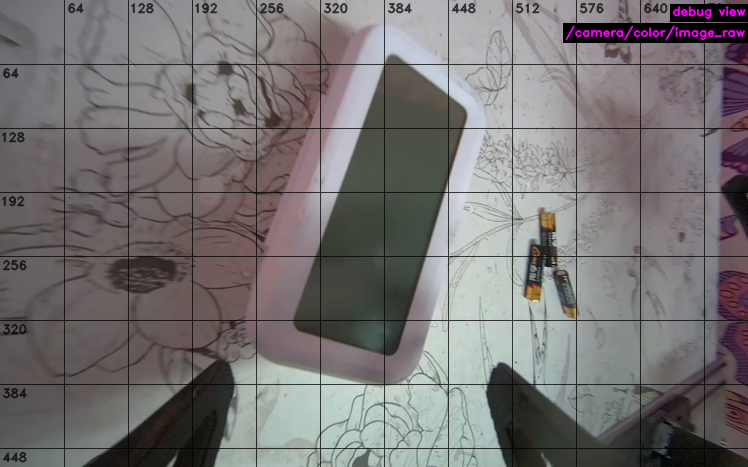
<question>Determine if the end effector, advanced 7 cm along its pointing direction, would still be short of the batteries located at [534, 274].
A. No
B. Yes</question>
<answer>B. Yes</answer>
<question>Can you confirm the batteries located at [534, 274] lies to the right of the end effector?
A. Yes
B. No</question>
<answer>A. Yes</answer>
